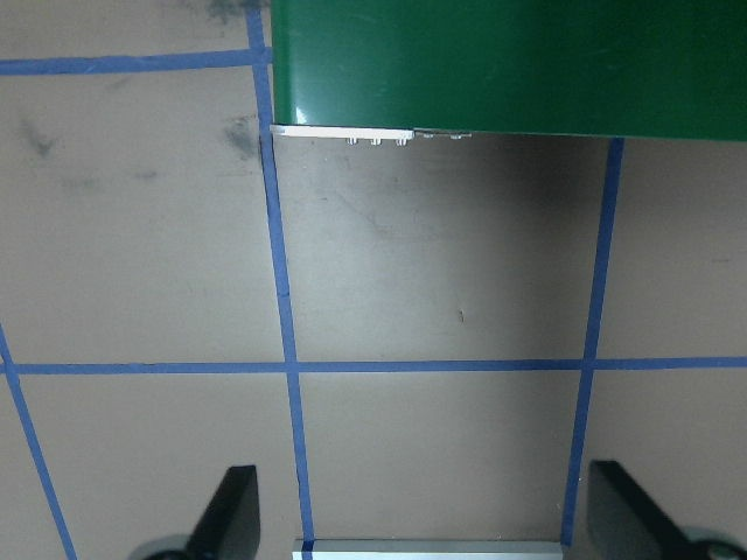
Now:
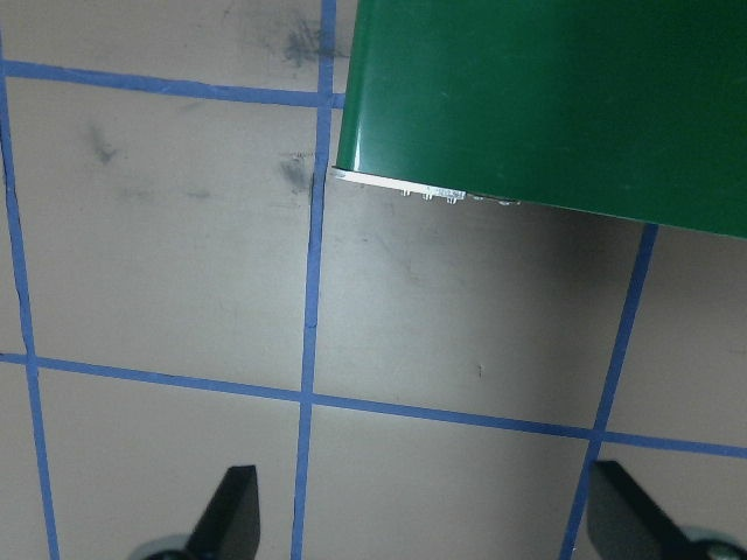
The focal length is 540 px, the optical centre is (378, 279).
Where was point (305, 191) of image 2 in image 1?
[254, 156]
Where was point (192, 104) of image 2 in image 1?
[121, 80]
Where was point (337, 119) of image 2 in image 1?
[272, 73]
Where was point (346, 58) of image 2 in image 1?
[268, 6]
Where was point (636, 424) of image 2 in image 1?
[626, 347]
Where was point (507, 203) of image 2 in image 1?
[458, 137]
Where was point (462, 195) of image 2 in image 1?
[410, 134]
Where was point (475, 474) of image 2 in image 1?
[472, 419]
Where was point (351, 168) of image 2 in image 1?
[292, 122]
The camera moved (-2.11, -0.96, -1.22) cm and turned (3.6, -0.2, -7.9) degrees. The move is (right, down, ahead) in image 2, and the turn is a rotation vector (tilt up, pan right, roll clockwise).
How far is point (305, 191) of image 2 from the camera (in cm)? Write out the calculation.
Same point in image 1: (254, 156)
Lens distortion: small
With the camera's turn undone = (254, 156) rotated by (-3.6, 0.2, 7.9) degrees = (273, 176)
Disparity in x = 273 − 305 = -32 px
Pixels from centre = 273 − 378 = -105 px
Depth = (focal length × move right − pixels from centre × move ahead) ÷ disparity = (540 × (-2.11) − (-105) × (-1.22)) ÷ (-32) = (-1139.4 − 128.1) ÷ (-32) = -1267.5 ÷ (-32) = 39.6 cm
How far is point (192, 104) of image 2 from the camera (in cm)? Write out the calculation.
Same point in image 1: (121, 80)
Lens distortion: small
With the camera's turn undone = (121, 80) rotated by (-3.6, 0.2, 7.9) degrees = (156, 86)
Disparity in x = 156 − 192 = -36 px
Pixels from centre = 156 − 378 = -222 px
Depth = (focal length × move right − pixels from centre × move ahead) ÷ disparity = (540 × (-2.11) − (-222) × (-1.22)) ÷ (-36) = (-1139.4 − 270.84) ÷ (-36) = -1410.24 ÷ (-36) = 39.2 cm
